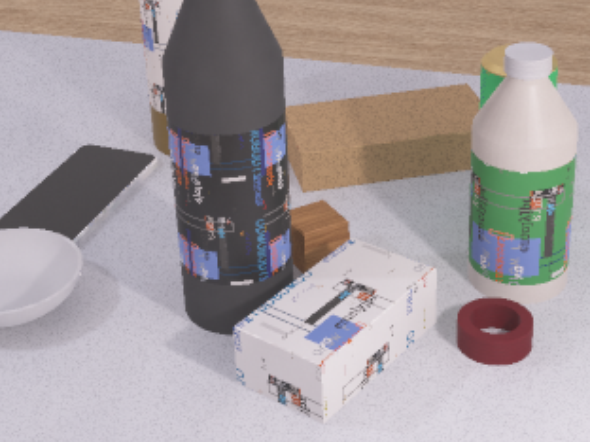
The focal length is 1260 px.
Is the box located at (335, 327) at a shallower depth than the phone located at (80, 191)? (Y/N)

Y

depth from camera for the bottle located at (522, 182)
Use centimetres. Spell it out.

eighty-one centimetres

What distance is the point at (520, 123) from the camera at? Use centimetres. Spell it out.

eighty centimetres

